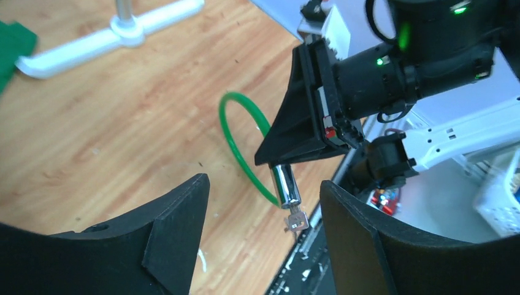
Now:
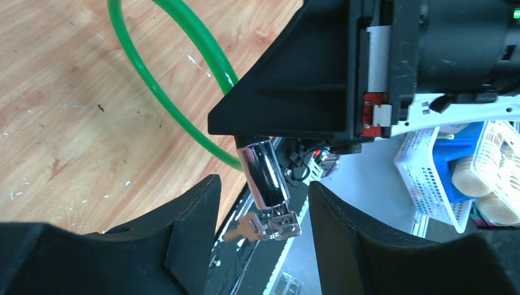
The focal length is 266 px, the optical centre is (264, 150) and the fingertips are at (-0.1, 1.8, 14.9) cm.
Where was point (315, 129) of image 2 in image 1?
[301, 141]
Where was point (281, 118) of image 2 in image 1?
[288, 144]
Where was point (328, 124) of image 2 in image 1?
[307, 137]
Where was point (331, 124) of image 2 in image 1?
[308, 136]
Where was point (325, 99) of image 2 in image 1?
[305, 126]
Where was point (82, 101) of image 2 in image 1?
[190, 160]
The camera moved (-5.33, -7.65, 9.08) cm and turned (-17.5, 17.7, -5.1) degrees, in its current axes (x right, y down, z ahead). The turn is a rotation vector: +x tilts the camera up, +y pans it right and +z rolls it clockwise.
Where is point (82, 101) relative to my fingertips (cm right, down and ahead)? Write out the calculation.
In image 1: (190, 160)
Lens distortion: small
Corrected for the turn = (190, 160) rotated by (17.5, -17.7, 5.1) degrees = (86, 59)
Shift in y = 59 - 101 = -42 px
Pixels from centre = 59 - 150 = -91 px
Depth = (focal length * move down - pixels from centre * move ahead) / shift = (266 * (-7.65) - (-91) * 9.08) / (-42) = (-2034.9 - (-826.28)) / (-42) = -1208.62 / (-42) = 28.8 cm
Right of the camera ≈ -20.0 cm
Down from the camera ≈ -5.3 cm
From the fingertips = (right, down, depth) - fingertips = (-20.0, -5.3, 28.8) - (-0.1, 1.8, 14.9) = (-19.9, -7.1, 13.9) cm
Between the fingers? no
